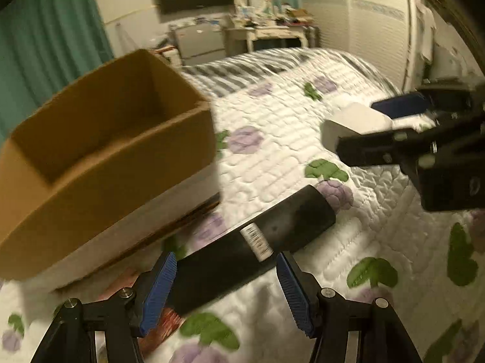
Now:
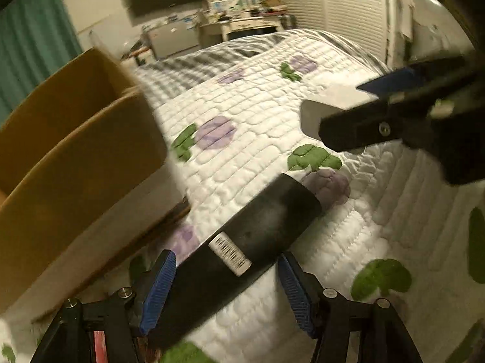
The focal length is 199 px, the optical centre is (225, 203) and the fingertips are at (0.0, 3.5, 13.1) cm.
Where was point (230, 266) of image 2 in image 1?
[255, 252]
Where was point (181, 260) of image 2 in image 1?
[209, 242]
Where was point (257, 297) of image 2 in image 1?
[272, 279]
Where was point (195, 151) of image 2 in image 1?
[226, 154]
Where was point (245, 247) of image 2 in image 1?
[271, 237]
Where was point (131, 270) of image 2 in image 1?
[165, 248]
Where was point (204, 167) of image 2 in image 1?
[234, 168]
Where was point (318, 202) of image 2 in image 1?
[330, 207]
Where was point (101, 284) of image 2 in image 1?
[133, 259]
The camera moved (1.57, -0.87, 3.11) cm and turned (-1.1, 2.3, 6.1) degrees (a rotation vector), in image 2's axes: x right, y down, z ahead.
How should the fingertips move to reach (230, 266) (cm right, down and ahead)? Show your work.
Match in image 1: (255, 252)
Lens distortion: small
Without the rotation = (255, 252) rotated by (1.1, -2.3, -6.1) degrees = (252, 245)
Shift in x = 252 - 230 = 22 px
Pixels from centre = 252 - 225 = 27 px
Depth = (focal length × move right - pixels from centre × move ahead) / shift = (199 × 1.57 - 27 × 3.11) / 22 = (312.43 - 83.97) / 22 = 228.46 / 22 = 10.4 cm
Right of the camera = (x - centre x) × depth / focal length = (230 - 225) × 10.4 / 199 = 0.3 cm
Down from the camera = (y - centre y) × depth / focal length = (266 - 203) × 10.4 / 199 = 3.3 cm
Offset = (right, down, depth) - fingertips = (0.3, 3.3, 10.4) - (0.0, 3.5, 13.1) = (0.3, -0.2, -2.7) cm
Between the fingers? maybe
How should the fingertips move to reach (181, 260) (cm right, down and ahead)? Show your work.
Match in image 1: (209, 242)
Lens distortion: too large to triangulate
Depth ≈ 13.1 cm
Right of the camera ≈ -3.0 cm
Down from the camera ≈ 3.9 cm
Offset = (right, down, depth) - fingertips = (-3.0, 3.9, 13.1) - (0.0, 3.5, 13.1) = (-3.0, 0.4, 0.0) cm
Between the fingers? maybe
